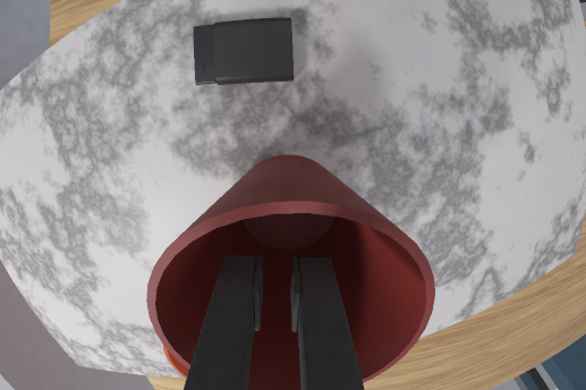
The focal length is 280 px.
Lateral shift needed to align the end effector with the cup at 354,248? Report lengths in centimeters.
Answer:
Around 3.9 cm to the right.
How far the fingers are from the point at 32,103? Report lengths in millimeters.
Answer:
215 mm, roughly.
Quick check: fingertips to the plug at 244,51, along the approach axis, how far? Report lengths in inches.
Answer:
2.5 in in the pointing direction.
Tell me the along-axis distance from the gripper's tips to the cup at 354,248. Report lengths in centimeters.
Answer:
Estimated 3.7 cm.
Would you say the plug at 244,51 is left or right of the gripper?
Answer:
From what I can see, left.
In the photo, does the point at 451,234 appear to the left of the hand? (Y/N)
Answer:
N
